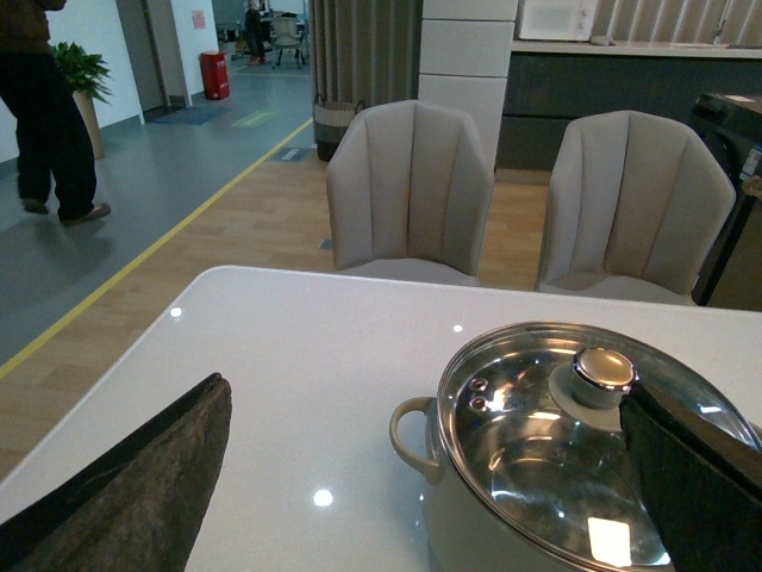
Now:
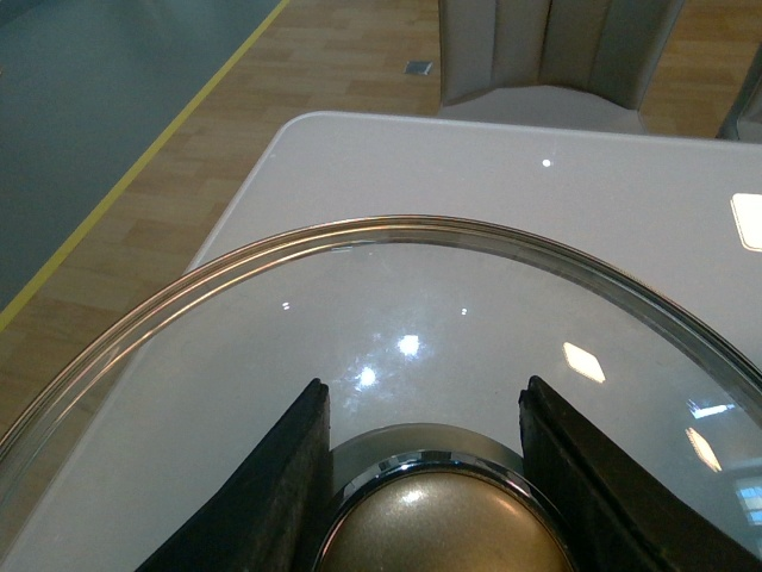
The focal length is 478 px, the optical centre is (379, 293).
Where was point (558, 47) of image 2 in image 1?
[417, 232]
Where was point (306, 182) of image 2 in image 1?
[211, 307]
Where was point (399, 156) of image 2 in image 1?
[276, 293]
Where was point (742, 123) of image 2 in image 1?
[542, 285]
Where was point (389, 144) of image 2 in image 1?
[271, 286]
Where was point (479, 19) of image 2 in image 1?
[358, 212]
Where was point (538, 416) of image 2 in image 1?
on the gripper
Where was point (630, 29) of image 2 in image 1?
[460, 223]
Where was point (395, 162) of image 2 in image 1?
[273, 296]
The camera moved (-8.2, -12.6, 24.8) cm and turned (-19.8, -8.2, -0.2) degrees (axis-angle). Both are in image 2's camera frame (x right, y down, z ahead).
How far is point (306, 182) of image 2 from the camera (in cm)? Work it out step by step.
Same point in image 1: (211, 307)
Lens distortion: small
Corrected for the turn = (211, 307) rotated by (19.8, 8.2, 0.2) degrees = (279, 139)
Disparity in y = 139 - 182 = -43 px
Pixels from centre = 139 - 293 = -154 px
Depth = (focal length * move down - pixels from centre * move ahead) / disparity = (478 * (-12.6) - (-154) * 24.8) / (-43) = (-6022.8 - (-3819.2)) / (-43) = -2203.6 / (-43) = 51.2 cm
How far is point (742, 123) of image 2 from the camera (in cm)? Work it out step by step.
Same point in image 1: (542, 285)
Lens distortion: small
Corrected for the turn = (542, 285) rotated by (19.8, 8.2, 0.2) degrees = (639, 106)
Disparity in x = 639 - 742 = -103 px
Pixels from centre = 639 - 379 = 260 px
Depth = (focal length * move right - pixels from centre * move ahead) / disparity = (478 * (-8.2) - 260 * 24.8) / (-103) = (-3919.6 - 6448) / (-103) = -10367.6 / (-103) = 100.7 cm
